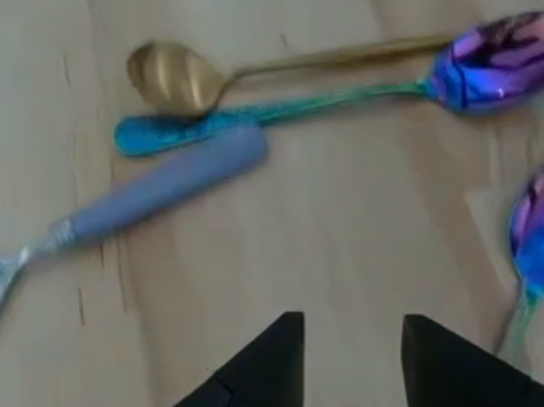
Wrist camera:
Nudge the teal handle at [147, 134] a little leftward in the picture: are the lavender handle at [231, 152] and the teal handle at [147, 134] then closer together or further apart?
A: closer together
B: further apart
B
If a level laser beam moves downward across the image from its top, which of the iridescent purple-blue spoon at [514, 55] or the lavender handle at [231, 152] does it cross first?
A: the iridescent purple-blue spoon
B: the lavender handle
A
After a vertical cut through the gripper's center, which piece, right or left, should I keep to get rid of the lavender handle at [231, 152]?
A: right
B: left
A
Seen from the wrist camera, if a straight sideways move brings the gripper against the iridescent purple-blue spoon at [514, 55], which side of the iridescent purple-blue spoon at [514, 55], right or left, gets touched?
A: right
B: left
B
